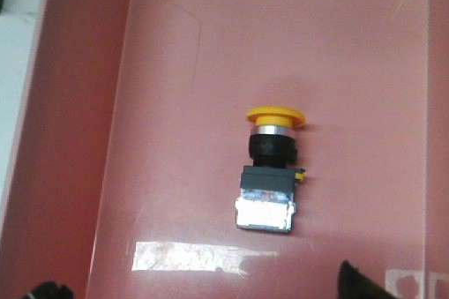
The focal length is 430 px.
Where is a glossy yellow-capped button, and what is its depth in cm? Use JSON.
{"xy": [269, 114], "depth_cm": 27.3}
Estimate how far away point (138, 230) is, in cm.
30.8
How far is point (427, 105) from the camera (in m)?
0.289
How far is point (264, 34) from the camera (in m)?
0.321
